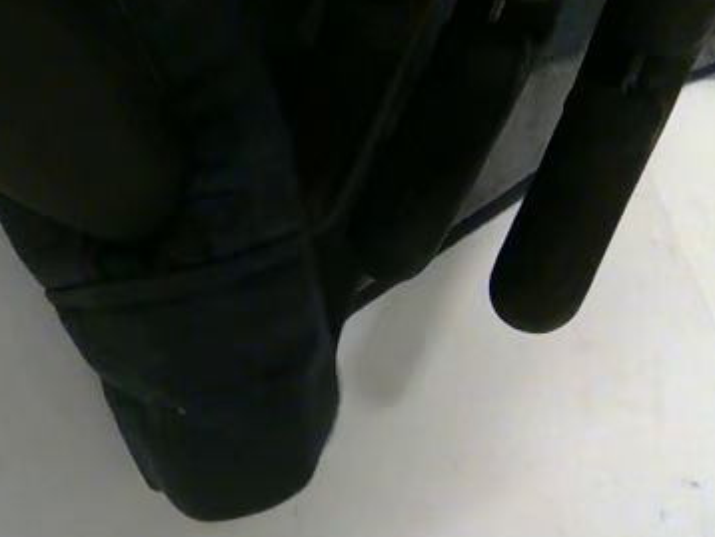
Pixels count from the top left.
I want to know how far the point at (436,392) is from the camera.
16.7 centimetres
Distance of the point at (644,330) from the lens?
20.2 centimetres
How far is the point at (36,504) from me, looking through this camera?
12.5 centimetres
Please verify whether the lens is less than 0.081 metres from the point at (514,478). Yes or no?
No
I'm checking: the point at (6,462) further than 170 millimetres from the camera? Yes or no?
No
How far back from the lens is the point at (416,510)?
15.8 centimetres
